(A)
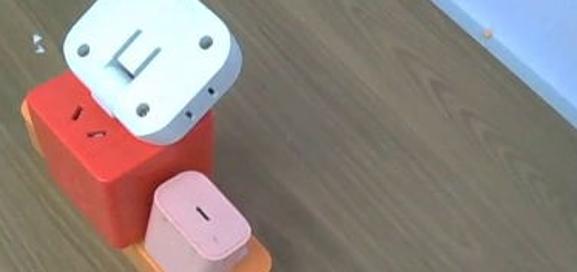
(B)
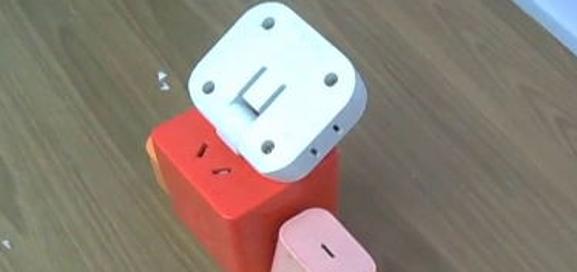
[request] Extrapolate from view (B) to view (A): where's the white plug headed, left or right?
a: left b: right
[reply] a: left
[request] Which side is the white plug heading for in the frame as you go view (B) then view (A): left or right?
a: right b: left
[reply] b: left
